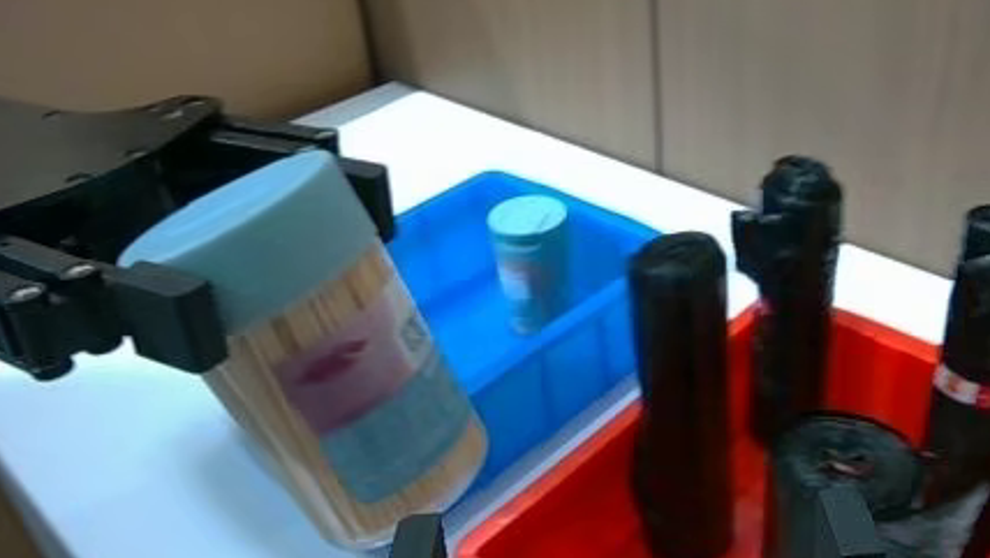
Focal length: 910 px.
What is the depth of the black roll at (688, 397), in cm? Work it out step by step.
Physical span ≈ 3.5 cm
Edges: (643, 399), (727, 397)
Span in pixels = sqrt((727 - 643)^2 + (399 - 397)^2) = 84 px
Depth = focal length * physical span / span in pixels = 910 * 3.5 / 84 = 37.9 cm
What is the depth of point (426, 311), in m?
0.621
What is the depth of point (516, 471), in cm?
49.6
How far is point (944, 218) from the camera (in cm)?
61.1
